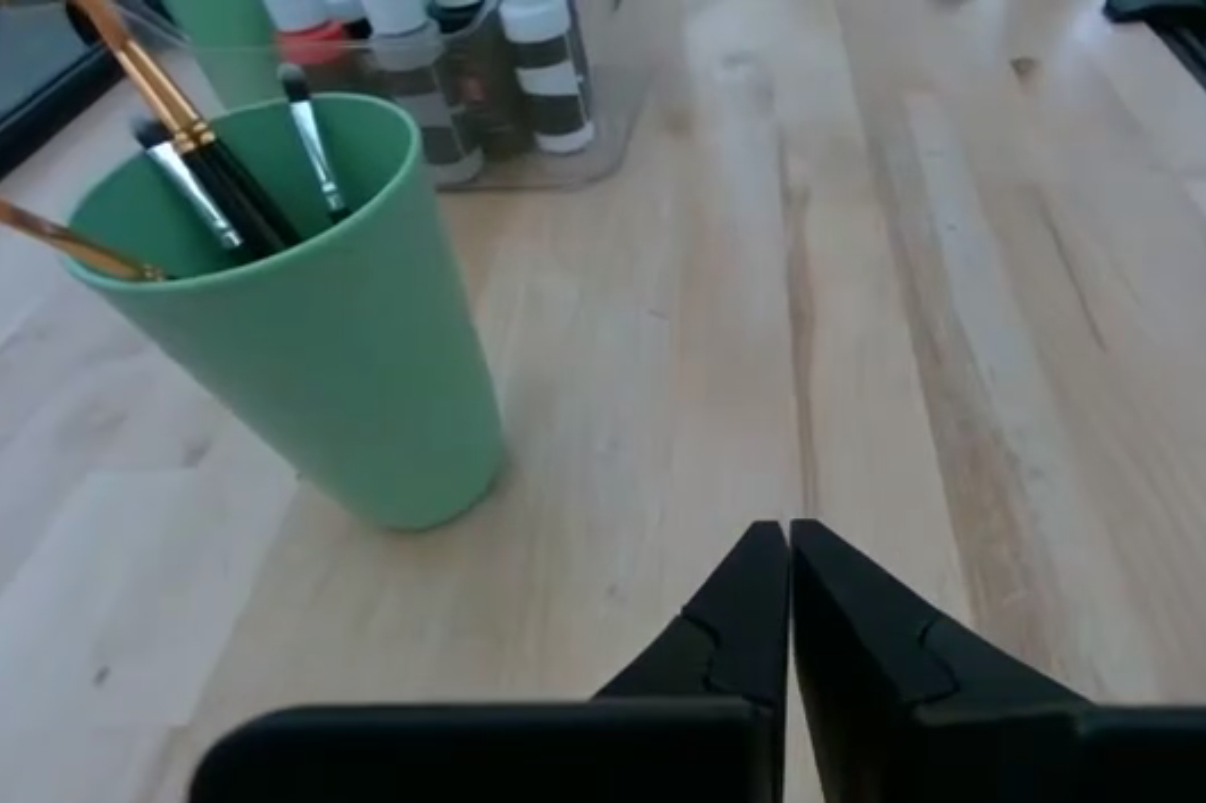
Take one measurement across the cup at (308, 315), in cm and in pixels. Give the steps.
Physical size ≈ 7.8 cm
Endpoints: (231, 405), (426, 180)
Size in pixels = √((426 − 231)² + (405 − 180)²) = 298 px
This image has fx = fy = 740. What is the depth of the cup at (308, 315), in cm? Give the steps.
Depth = focal length × physical size / size in pixels = 740 × 7.8 / 298 = 19.4 cm
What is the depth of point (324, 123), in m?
0.211
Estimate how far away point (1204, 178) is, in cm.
35.1
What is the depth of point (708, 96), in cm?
44.6
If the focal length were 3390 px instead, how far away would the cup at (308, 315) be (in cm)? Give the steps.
Depth = focal length × physical size / size in pixels = 3390 × 7.8 / 298 = 88.7 cm
